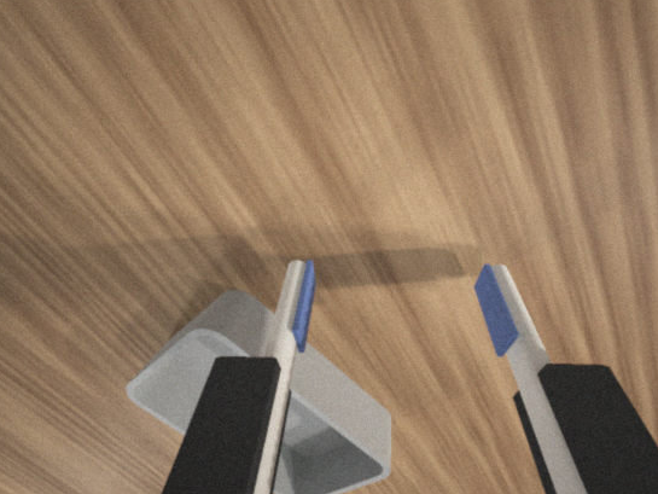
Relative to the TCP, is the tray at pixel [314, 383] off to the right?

No

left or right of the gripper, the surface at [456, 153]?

Right

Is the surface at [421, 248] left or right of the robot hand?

Right

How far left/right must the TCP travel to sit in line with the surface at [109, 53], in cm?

Left by 12 cm

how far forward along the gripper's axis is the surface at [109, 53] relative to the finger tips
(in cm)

5 cm

